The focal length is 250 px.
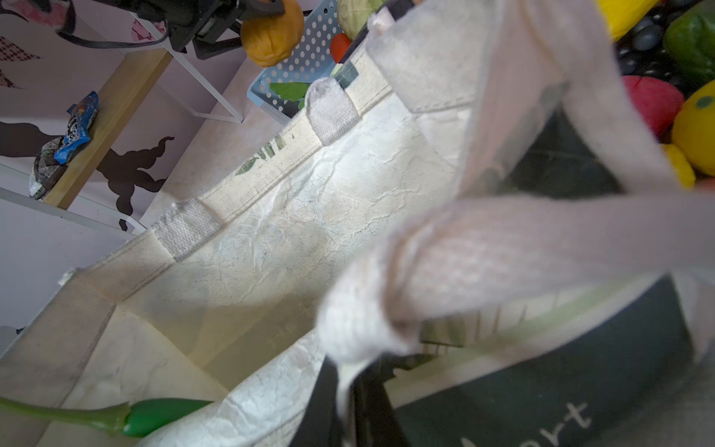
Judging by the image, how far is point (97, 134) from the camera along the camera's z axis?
38.8 cm

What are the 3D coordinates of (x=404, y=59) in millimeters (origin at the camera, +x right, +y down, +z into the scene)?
(22, -55, 96)

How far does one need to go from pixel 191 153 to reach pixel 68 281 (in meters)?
0.465

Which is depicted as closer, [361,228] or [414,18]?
[414,18]

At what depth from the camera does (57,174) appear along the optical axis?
0.377 m

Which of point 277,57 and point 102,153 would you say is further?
point 102,153

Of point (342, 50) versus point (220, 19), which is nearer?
point (220, 19)

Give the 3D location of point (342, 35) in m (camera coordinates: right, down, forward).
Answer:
(-0.008, -0.277, 0.419)

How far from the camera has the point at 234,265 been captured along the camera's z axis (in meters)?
0.210

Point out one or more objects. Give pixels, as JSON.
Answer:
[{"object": "green chilli", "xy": [155, 416]}]

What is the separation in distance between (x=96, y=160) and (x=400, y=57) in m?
0.476

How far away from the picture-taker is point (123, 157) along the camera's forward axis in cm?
56.9

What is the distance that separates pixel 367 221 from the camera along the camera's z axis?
21.9 centimetres

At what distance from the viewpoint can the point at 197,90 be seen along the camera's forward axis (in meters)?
0.620

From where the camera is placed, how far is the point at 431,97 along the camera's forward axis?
97 mm

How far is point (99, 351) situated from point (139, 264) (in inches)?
2.28

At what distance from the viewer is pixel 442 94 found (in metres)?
0.093

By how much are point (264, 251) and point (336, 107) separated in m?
0.126
